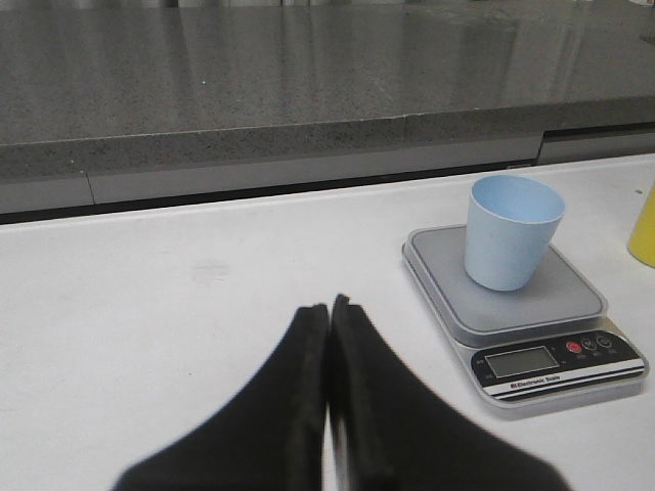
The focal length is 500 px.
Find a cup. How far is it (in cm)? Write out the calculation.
Pixel: (515, 210)
Edges: (478, 282), (528, 178)
Size in pixels = √((528 − 478)² + (282 − 178)²) = 115 px
Real size ≈ 10.1 cm
Distance = focal length × real size / size in pixels = 500 × 10.1 / 115 = 43.9 cm
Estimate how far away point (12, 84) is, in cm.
66.2
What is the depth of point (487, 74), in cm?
74.6
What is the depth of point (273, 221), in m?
0.589
